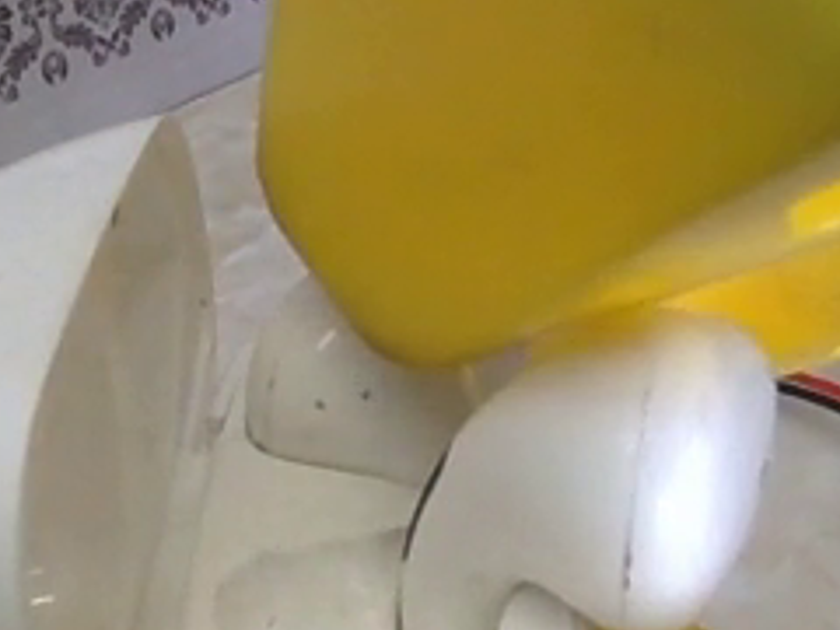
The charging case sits 2.2 inches from the camera.
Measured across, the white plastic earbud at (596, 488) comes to 0.7 inches.
